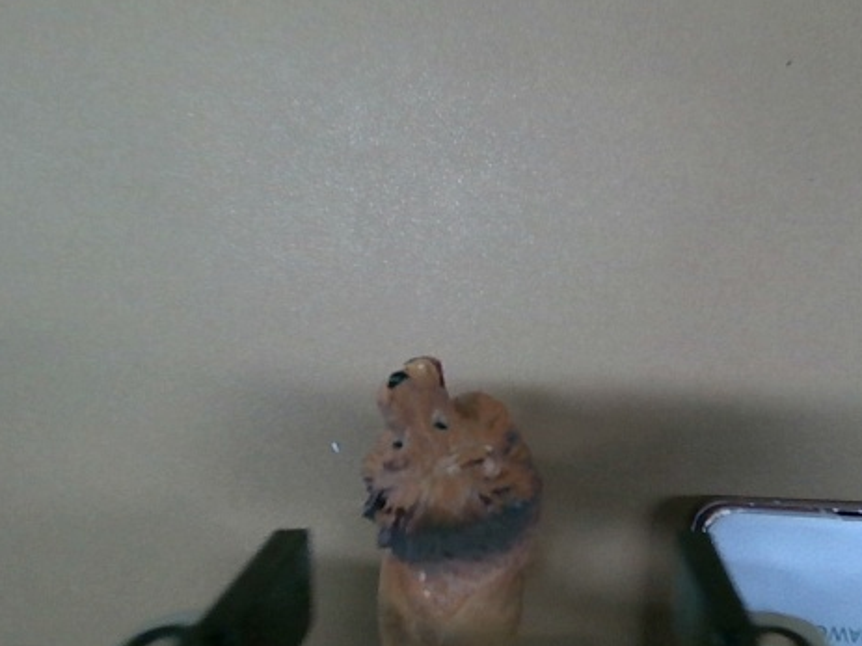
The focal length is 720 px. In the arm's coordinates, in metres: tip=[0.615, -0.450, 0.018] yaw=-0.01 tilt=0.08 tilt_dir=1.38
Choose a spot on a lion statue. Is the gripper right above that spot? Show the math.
Lion statue: pixel (444, 546)
Going straight down, the gripper lands at: (493, 556)
Error right in the picture ≈ -0.006 m
Error up in the picture ≈ 0.017 m
Picture right, in the arm's axes = (cos(yaw), sin(yaw)) = (cos(-0.01), sin(-0.01)) = (1.000, -0.010)
Picture up, in the arm's axes = (-sin(yaw), cos(yaw)) = (0.010, 1.000)
Move = error right * picture right + error up * picture up = -0.006 * (1.000, -0.010) + 0.017 * (0.010, 1.000) = (-0.006, 0.017) m
Target = tip + move = (0.615, -0.450) + (-0.006, 0.017) = (0.609, -0.433) m
Length of the move = sqrt((-0.006)^2 + 0.017^2) = 0.018 m
Lined up (within 0.02 m)? 0.018 < 0.02, so yes
